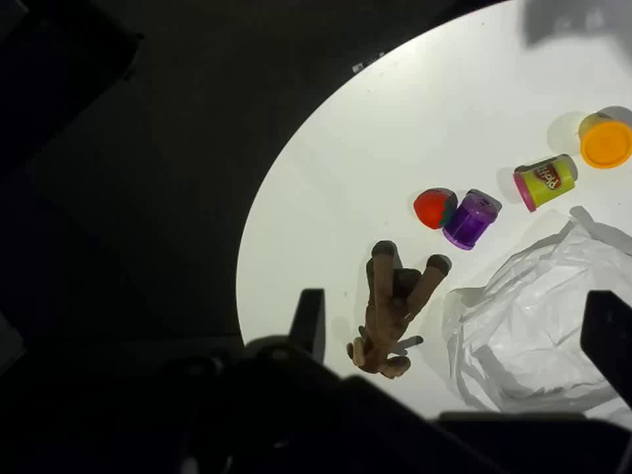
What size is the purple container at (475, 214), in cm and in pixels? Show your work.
Actual size: about 6.9 cm
Edges: (454, 244), (487, 198)
Size in pixels = sqrt((487 - 454)^2 + (244 - 198)^2) = 57 px
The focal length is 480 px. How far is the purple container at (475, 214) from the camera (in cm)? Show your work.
Depth = focal length * actual size / size in pixels = 480 * 6.9 / 57 = 58.1 cm
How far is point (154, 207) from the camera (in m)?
1.667
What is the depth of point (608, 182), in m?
0.566
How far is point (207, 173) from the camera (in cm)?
155.9
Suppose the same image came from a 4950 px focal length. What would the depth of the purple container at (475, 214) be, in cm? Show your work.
Depth = focal length * actual size / size in pixels = 4950 * 6.9 / 57 = 599.2 cm
